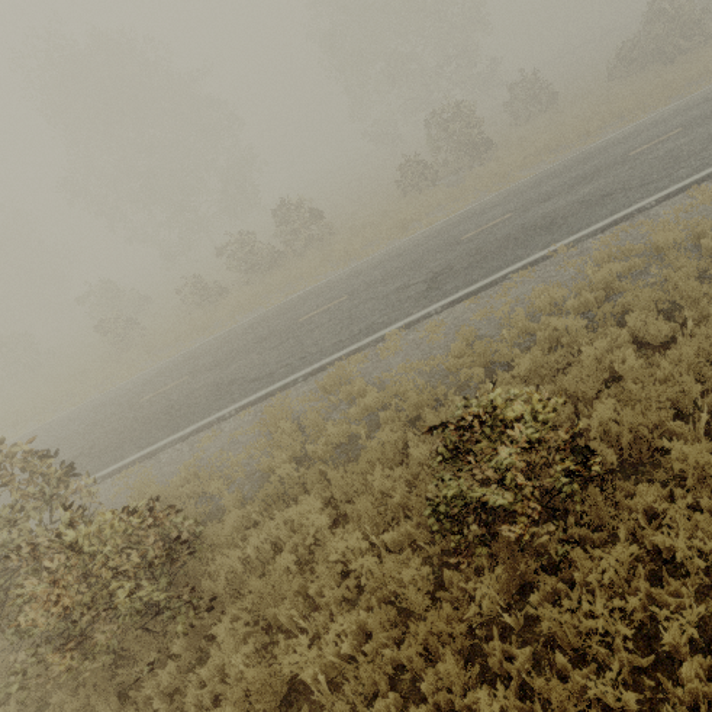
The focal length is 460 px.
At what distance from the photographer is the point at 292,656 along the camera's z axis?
518cm

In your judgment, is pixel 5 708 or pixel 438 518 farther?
pixel 5 708

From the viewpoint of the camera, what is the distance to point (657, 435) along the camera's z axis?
18.4 feet

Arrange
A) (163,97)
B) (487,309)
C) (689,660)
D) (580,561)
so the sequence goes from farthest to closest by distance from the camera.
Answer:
(163,97) → (487,309) → (580,561) → (689,660)

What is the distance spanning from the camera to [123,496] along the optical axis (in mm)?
11025

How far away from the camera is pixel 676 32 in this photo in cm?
2285

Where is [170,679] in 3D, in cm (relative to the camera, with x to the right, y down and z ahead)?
(-237, 416, 603)

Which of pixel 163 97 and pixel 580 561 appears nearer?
pixel 580 561

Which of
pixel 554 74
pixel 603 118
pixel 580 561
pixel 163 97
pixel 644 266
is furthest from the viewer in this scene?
pixel 554 74

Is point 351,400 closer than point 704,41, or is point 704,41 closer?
point 351,400

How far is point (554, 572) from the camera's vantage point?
508 cm

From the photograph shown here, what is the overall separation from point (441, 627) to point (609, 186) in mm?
12841

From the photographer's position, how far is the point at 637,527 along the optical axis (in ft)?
15.9

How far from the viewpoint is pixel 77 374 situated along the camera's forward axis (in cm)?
2385

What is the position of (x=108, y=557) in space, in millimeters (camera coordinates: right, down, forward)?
(-3375, 2762, 6481)

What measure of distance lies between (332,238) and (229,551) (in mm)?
18665

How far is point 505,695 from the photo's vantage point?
4.33m

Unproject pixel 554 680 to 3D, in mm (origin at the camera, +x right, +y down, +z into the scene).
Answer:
(1680, 2742, 3794)

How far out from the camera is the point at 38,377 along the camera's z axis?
1061 inches

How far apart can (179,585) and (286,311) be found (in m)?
11.1
